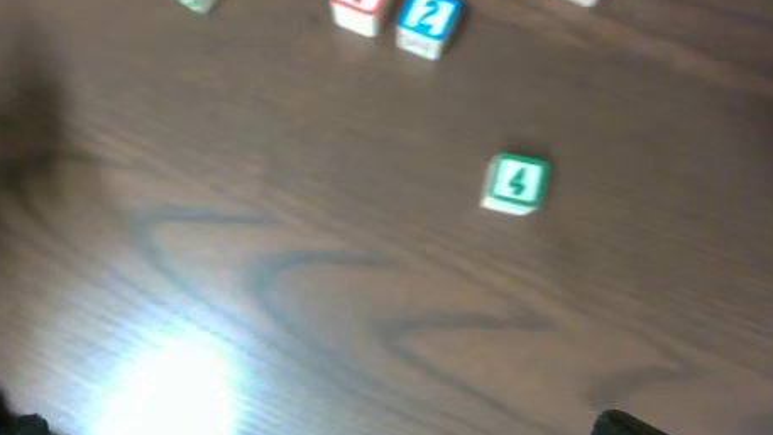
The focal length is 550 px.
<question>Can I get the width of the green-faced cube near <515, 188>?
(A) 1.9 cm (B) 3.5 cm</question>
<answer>B</answer>
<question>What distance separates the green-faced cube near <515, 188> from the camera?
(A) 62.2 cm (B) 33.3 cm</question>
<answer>B</answer>
